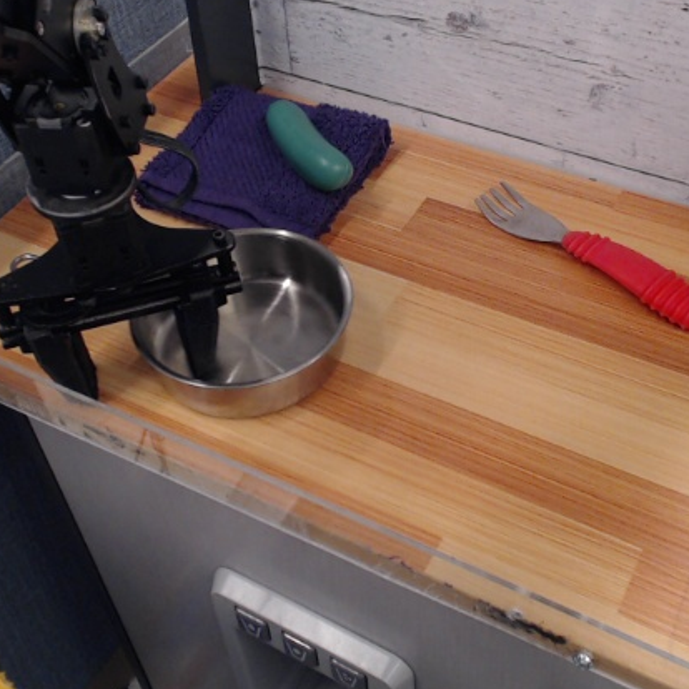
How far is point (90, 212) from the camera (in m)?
0.370
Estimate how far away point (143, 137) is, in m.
0.384
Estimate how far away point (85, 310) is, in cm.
42.3
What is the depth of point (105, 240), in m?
0.391
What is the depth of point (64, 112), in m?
0.355
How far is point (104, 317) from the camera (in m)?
0.424
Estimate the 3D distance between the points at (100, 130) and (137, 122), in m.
0.019
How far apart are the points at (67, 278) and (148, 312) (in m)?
0.037
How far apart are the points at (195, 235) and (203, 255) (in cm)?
1.4
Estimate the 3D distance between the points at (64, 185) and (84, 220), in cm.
1.5
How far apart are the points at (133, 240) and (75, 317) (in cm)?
5.0
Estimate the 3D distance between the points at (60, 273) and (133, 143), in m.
0.073
